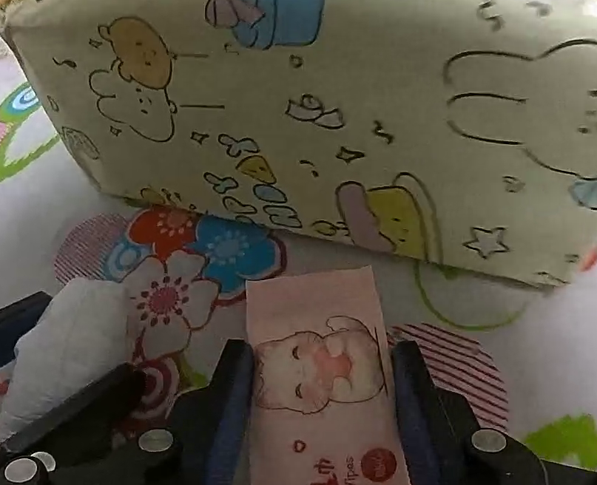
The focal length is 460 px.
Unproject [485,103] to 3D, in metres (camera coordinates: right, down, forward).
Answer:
(0.042, -0.031, 0.093)

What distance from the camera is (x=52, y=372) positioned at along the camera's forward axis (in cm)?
11.2

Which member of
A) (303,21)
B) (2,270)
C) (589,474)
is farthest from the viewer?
(2,270)

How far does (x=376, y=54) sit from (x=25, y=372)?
12.4 cm

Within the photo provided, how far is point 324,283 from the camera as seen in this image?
5.34 inches

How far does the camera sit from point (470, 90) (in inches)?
3.60

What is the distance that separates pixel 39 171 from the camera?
20.9 centimetres

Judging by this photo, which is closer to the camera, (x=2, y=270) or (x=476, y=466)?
(x=476, y=466)

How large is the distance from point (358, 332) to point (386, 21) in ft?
0.26

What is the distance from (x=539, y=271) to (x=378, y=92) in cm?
7.9

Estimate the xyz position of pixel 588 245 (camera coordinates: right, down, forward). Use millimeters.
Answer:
(86, 1, 116)

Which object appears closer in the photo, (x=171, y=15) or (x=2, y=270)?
(x=171, y=15)

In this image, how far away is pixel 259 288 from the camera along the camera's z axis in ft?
0.46

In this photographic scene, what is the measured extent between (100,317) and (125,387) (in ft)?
0.08

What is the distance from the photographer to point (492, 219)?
12.2 centimetres

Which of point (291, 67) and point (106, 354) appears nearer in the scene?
point (291, 67)

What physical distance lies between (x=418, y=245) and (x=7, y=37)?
14.9cm

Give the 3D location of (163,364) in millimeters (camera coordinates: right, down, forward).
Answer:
(-44, 40, 141)

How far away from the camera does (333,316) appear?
12.8 centimetres

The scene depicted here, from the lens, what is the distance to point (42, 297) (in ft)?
0.43

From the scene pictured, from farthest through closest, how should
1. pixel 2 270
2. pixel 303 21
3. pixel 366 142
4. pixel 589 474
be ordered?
pixel 2 270, pixel 366 142, pixel 303 21, pixel 589 474

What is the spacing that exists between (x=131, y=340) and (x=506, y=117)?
0.437ft

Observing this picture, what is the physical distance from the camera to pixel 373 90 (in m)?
0.10
